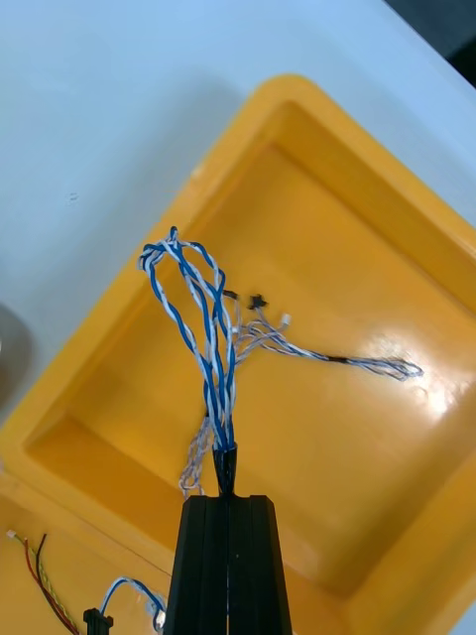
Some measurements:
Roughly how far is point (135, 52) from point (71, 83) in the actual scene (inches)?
The distance is about 2.1 in.

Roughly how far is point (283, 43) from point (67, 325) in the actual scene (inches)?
The distance is about 10.6 in.

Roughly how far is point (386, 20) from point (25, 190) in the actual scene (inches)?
The distance is about 11.8 in.

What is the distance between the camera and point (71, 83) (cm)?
I'd say 28.5 cm.

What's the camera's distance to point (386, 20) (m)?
The depth is 0.291 m.

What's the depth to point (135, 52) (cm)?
I'd say 28.4 cm.

